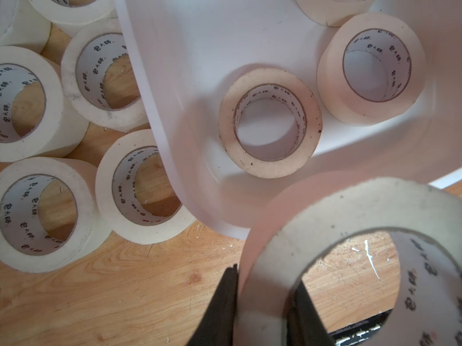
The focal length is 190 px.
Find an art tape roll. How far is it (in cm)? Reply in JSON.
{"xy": [372, 61], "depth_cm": 25.6}
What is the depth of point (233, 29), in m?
0.249
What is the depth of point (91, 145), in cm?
24.3
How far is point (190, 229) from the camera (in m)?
0.245
